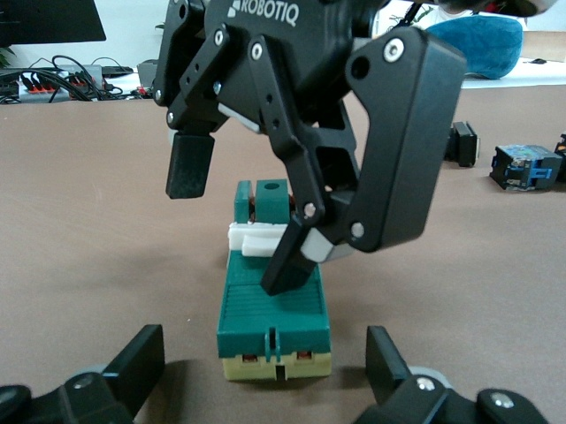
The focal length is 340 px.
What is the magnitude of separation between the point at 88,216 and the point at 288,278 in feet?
0.667

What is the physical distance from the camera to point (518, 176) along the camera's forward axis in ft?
0.947

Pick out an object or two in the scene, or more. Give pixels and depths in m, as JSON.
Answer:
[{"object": "white lever", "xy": [252, 241], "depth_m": 0.153}]

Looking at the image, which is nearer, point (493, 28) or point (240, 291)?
point (240, 291)

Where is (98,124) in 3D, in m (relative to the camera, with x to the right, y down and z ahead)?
(-0.282, -0.137, 0.513)

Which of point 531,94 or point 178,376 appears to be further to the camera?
point 531,94

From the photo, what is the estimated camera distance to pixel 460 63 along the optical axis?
9.5 cm

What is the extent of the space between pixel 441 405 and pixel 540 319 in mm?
109

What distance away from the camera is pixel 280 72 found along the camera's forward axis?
11.4 centimetres

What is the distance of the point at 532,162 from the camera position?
0.921 ft

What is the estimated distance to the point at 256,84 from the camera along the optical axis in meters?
0.119

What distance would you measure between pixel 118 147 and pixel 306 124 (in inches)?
14.45

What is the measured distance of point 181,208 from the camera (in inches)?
10.83

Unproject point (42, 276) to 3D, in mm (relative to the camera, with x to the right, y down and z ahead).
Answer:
(-146, 36, 204)

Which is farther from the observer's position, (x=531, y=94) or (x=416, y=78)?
(x=531, y=94)

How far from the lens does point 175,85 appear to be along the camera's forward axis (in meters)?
0.171

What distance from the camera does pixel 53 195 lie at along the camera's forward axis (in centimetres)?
30.1
